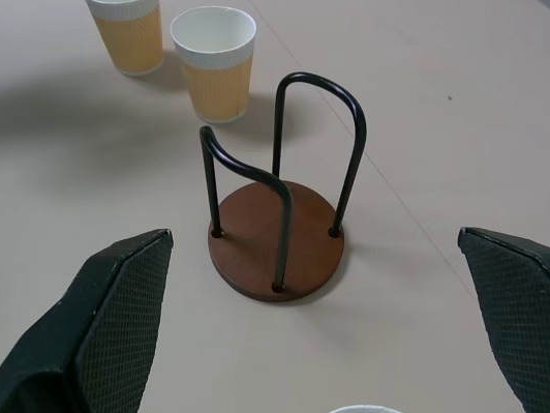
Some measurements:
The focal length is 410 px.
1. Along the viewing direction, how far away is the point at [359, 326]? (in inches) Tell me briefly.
Roughly 11.3 in from the viewpoint.
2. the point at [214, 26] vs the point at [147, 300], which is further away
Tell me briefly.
The point at [214, 26], by depth.
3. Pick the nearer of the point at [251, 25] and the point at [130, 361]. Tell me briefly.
Should be the point at [130, 361].
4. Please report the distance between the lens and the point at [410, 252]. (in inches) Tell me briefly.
Somewhere near 12.8 in.
